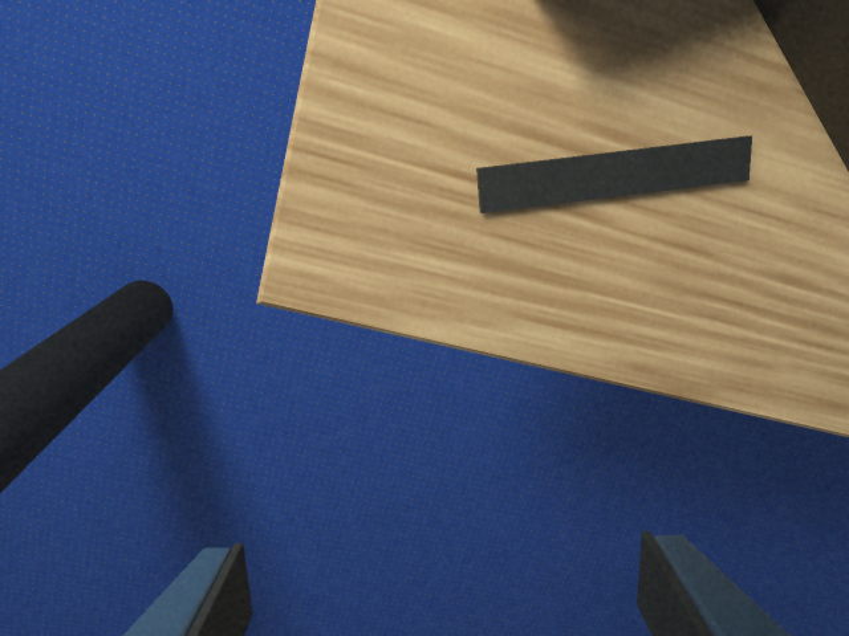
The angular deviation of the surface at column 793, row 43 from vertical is 0°.
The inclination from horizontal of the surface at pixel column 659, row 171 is 0°.
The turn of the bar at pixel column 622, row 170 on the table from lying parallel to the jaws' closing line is 4°.
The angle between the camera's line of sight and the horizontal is 71°.
